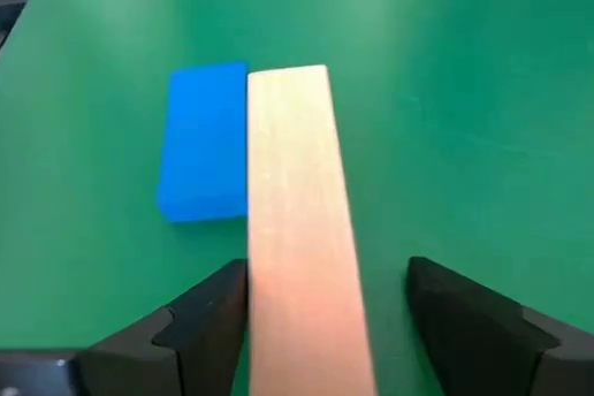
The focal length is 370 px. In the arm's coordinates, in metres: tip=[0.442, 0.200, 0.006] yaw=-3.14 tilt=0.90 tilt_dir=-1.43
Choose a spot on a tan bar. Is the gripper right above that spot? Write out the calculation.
Tan bar: at (296, 219)
Going straight down, the gripper lands at: (327, 272)
Offset right in the picture ~ -0.007 m
Offset up in the picture ~ 0.010 m
Picture right, in the arm's axes = (cos(yaw), sin(yaw)) = (cos(-3.14), sin(-3.14)) = (-1.000, -0.002)
Picture up, in the arm's axes = (-sin(yaw), cos(yaw)) = (0.002, -1.000)
Move = offset right * picture right + offset up * picture up = -0.007 * (-1.000, -0.002) + 0.010 * (0.002, -1.000) = (0.007, -0.010) m
Target = tip + move = (0.442, 0.200) + (0.007, -0.010) = (0.449, 0.190) m
Length of the move = sqrt(0.007**2 + (-0.010)**2) = 0.012 m
Lined up (within 0.02 m)? 0.012 < 0.02, so yes
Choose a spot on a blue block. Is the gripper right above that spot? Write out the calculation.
Blue block: at (202, 141)
Going straight down, the gripper lands at: (327, 272)
Offset right in the picture ~ -0.038 m
Offset up in the picture ~ 0.042 m
Picture right, in the arm's axes = (cos(yaw), sin(yaw)) = (cos(-3.14), sin(-3.14)) = (-1.000, -0.002)
Picture up, in the arm's axes = (-sin(yaw), cos(yaw)) = (0.002, -1.000)
Move = offset right * picture right + offset up * picture up = -0.038 * (-1.000, -0.002) + 0.042 * (0.002, -1.000) = (0.038, -0.042) m
Target = tip + move = (0.442, 0.200) + (0.038, -0.042) = (0.480, 0.158) m
Length of the move = sqrt(0.038**2 + (-0.042)**2) = 0.057 m
Lined up (within 0.02 m)? 0.057 >= 0.02, so no
